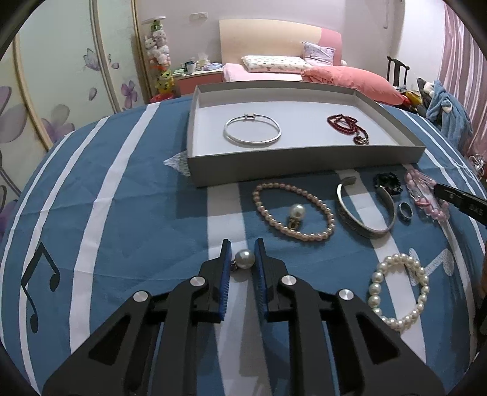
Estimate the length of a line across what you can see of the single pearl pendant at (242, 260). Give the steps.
Physical size ~ 1.3 cm
Edge pixels: (241, 249), (243, 269)
Size in the image = sqrt((243 - 241)**2 + (269 - 249)**2) = 20 px
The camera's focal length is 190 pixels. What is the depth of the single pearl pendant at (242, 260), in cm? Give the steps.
Distance from the camera = focal length * physical size / size in the image = 190 * 1.3 / 20 = 12.3 cm
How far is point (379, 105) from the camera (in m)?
0.246
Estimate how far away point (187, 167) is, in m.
0.181
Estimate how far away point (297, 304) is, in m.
0.062
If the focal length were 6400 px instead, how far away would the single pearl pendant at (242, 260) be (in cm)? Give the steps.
Distance from the camera = focal length * physical size / size in the image = 6400 * 1.3 / 20 = 416.0 cm
